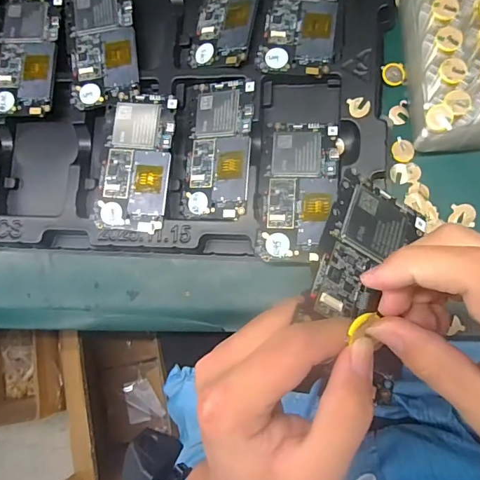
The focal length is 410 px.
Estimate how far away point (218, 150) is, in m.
0.367
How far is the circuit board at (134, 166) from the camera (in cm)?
37.1
